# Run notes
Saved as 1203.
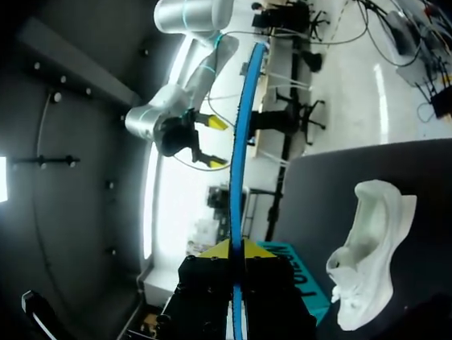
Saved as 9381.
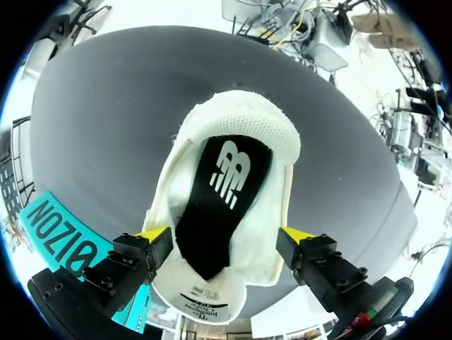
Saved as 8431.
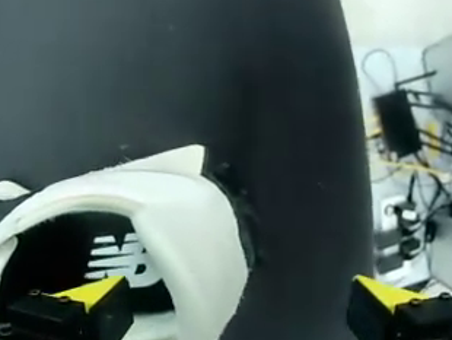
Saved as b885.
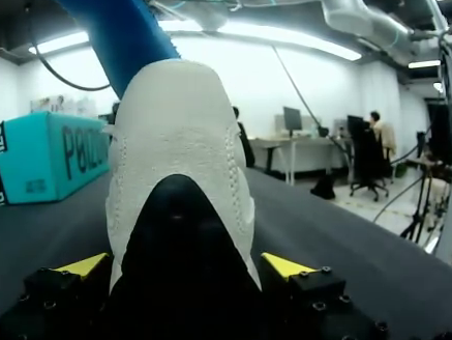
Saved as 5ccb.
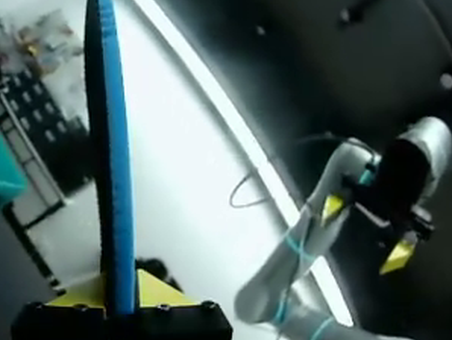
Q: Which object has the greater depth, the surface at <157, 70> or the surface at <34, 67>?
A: surface at <157, 70>
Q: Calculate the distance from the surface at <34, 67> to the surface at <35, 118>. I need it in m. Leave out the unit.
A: 0.61
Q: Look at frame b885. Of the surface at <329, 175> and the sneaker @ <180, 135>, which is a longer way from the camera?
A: surface at <329, 175>
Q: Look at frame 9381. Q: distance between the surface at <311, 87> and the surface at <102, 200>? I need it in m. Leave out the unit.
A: 0.36
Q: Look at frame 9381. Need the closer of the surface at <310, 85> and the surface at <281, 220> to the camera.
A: surface at <281, 220>
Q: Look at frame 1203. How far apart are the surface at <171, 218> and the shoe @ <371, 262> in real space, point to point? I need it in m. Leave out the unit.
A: 3.57
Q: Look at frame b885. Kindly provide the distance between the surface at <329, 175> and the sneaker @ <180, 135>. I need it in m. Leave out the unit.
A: 3.14
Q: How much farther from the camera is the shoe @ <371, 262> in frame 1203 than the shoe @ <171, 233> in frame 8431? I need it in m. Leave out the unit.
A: 0.05
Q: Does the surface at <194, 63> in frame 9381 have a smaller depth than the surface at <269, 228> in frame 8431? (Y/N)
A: Y.
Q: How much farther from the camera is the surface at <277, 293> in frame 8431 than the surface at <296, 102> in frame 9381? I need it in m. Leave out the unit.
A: 0.05
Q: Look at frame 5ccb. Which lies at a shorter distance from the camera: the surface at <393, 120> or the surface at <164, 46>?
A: surface at <393, 120>
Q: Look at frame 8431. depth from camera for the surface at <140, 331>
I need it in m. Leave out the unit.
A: 0.13
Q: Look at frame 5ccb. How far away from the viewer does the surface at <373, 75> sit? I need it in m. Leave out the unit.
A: 2.53
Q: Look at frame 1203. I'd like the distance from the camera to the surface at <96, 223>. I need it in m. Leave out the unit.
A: 2.31
